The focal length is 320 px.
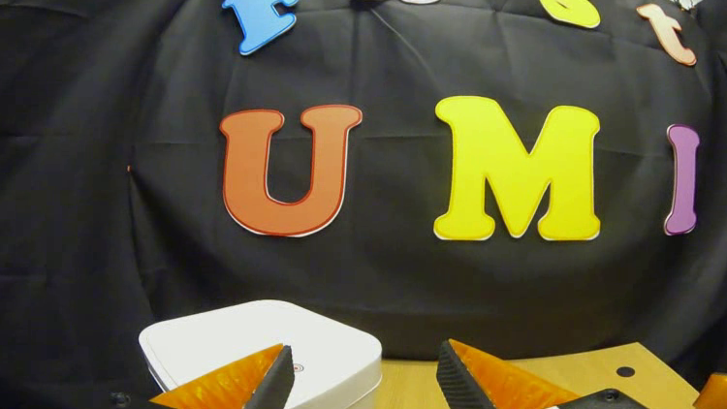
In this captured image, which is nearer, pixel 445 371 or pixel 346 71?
pixel 445 371

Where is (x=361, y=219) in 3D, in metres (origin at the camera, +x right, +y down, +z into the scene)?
(-0.004, 0.031, 0.567)

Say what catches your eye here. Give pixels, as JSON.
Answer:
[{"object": "closed white garbage bin", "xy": [300, 392]}]

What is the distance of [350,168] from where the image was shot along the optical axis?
1.876 ft

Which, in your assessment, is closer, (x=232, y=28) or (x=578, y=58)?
(x=578, y=58)

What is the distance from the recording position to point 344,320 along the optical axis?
58.2cm

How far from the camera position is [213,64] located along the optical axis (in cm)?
63.2

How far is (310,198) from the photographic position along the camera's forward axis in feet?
1.904

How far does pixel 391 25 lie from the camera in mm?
575

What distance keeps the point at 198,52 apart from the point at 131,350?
2.880 ft

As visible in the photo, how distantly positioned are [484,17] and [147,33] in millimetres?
874

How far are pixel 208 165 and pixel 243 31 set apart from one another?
0.405 meters

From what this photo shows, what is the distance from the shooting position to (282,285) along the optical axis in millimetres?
592

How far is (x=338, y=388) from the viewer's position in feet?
0.659

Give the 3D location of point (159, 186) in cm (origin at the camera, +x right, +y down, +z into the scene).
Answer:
(-48.1, -5.4, 61.7)

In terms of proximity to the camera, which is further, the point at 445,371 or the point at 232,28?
the point at 232,28

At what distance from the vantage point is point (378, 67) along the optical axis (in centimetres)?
57.8

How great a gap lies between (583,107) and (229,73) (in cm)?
79.7
